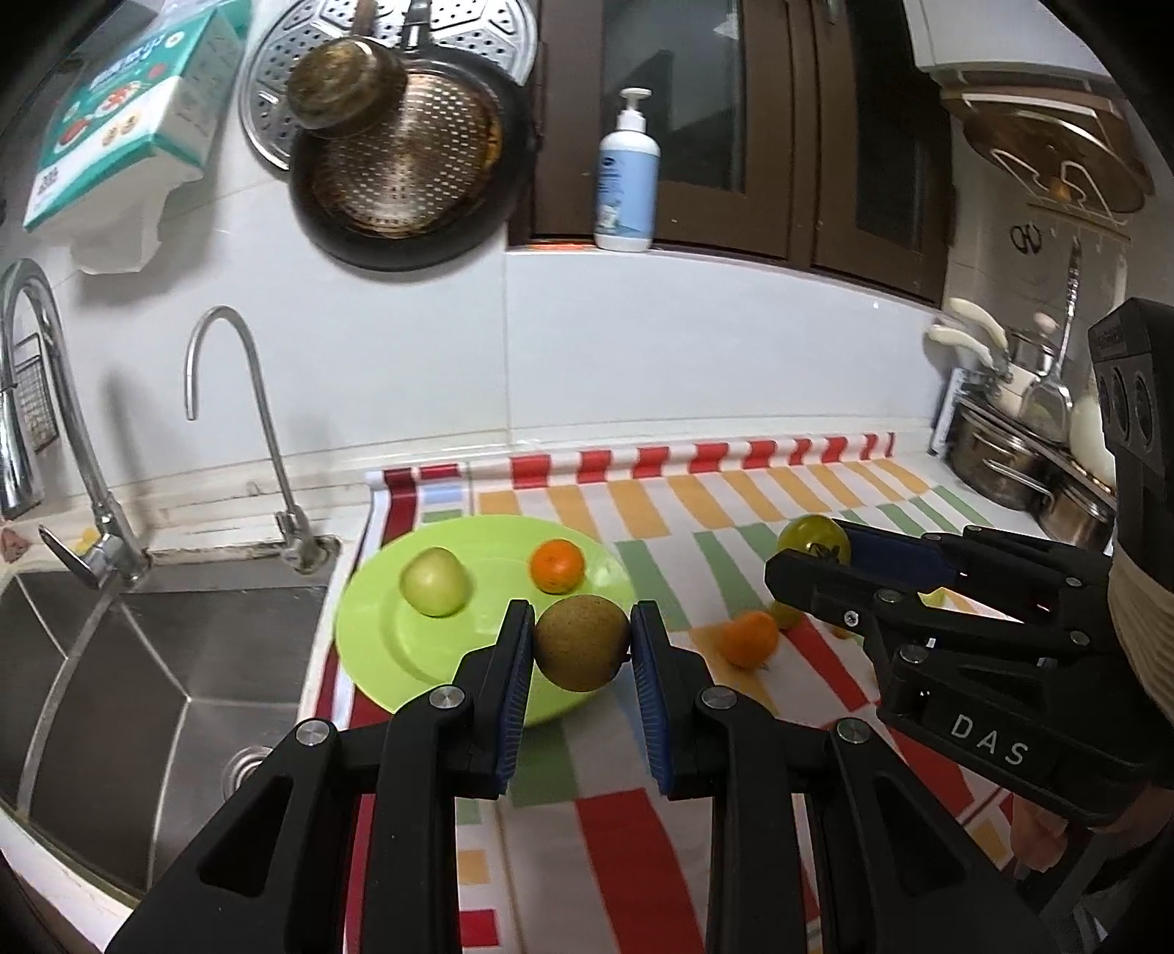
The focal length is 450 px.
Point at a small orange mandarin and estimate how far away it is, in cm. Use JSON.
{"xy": [556, 564], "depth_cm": 33.1}
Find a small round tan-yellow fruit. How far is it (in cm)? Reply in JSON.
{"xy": [580, 637], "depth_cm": 10.5}
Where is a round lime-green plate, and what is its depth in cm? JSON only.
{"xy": [397, 654], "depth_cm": 27.8}
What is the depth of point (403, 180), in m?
0.282
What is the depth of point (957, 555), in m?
0.118
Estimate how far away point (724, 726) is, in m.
0.069
